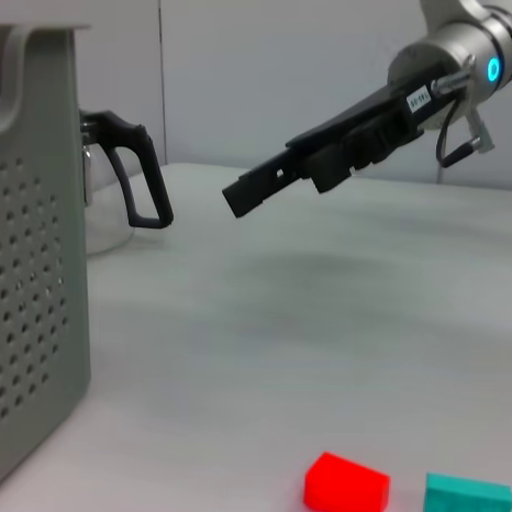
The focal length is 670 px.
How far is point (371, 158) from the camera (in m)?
0.328
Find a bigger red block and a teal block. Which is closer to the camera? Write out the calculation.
Bigger red block: pixel (345, 486), depth ≈ 28.5 cm
Teal block: pixel (468, 507), depth ≈ 25.7 cm
Depths: 25.7 < 28.5
Answer: teal block
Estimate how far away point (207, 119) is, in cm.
94.8
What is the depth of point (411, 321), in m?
0.467
